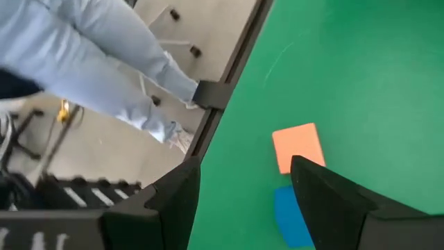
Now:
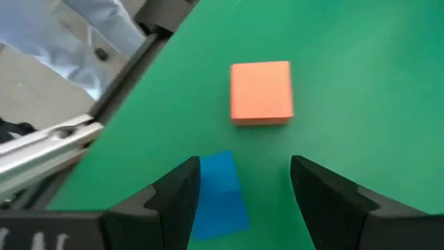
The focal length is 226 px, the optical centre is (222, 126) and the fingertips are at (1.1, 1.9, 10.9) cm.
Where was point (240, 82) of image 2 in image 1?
[281, 144]
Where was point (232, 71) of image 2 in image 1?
[273, 136]
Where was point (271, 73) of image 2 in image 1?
[303, 133]
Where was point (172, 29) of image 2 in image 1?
[222, 107]
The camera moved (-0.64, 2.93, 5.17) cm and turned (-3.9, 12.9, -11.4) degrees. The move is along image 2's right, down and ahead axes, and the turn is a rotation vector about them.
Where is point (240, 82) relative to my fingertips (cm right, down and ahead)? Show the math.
Match in image 1: (281, 144)
Lens distortion: small
With the camera's turn undone = (281, 144) rotated by (3.9, -12.9, 11.4) degrees = (226, 134)
Shift in y = 134 - 82 = 52 px
Pixels from centre = 134 - 126 = 8 px
Depth = (focal length * move down - pixels from centre * move ahead) / shift = (226 * 2.93 - 8 * 5.17) / 52 = (662.18 - 41.36) / 52 = 620.82 / 52 = 11.9 cm
Right of the camera = (x - centre x) * depth / focal length = (240 - 222) * 11.9 / 226 = 0.9 cm
Down from the camera = (y - centre y) * depth / focal length = (82 - 126) * 11.9 / 226 = -2.3 cm
From the fingertips = (right, down, depth) - fingertips = (0.9, -2.3, 11.9) - (1.1, 1.9, 10.9) = (-0.2, -4.2, 1.0) cm
Between the fingers? no
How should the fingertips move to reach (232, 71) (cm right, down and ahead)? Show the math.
Match in image 1: (273, 136)
Lens distortion: small
With the camera's turn undone = (273, 136) rotated by (3.9, -12.9, 11.4) degrees = (220, 125)
Shift in y = 125 - 71 = 54 px
Pixels from centre = 125 - 126 = -1 px
Depth = (focal length * move down - pixels from centre * move ahead) / shift = (226 * 2.93 - (-1) * 5.17) / 54 = (662.18 - (-5.17)) / 54 = 667.35 / 54 = 12.4 cm
Right of the camera = (x - centre x) * depth / focal length = (232 - 222) * 12.4 / 226 = 0.5 cm
Down from the camera = (y - centre y) * depth / focal length = (71 - 126) * 12.4 / 226 = -3.0 cm
From the fingertips = (right, down, depth) - fingertips = (0.5, -3.0, 12.4) - (1.1, 1.9, 10.9) = (-0.6, -4.9, 1.5) cm
Between the fingers? no
